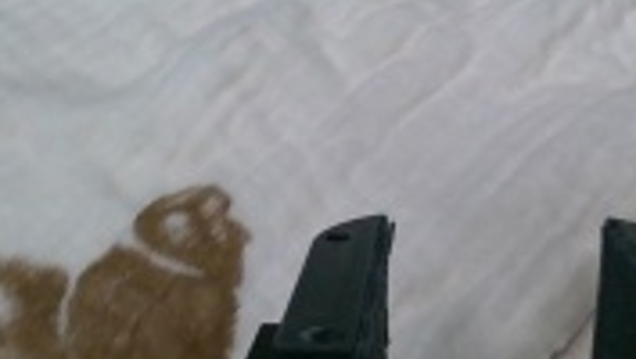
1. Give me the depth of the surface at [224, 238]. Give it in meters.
0.162 m.
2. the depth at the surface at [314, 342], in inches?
2.9 in.
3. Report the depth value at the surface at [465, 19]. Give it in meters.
0.189 m.
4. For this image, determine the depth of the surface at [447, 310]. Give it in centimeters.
14.8 cm.
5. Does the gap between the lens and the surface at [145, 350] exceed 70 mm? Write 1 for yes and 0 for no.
1
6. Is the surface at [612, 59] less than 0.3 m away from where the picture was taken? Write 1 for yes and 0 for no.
1
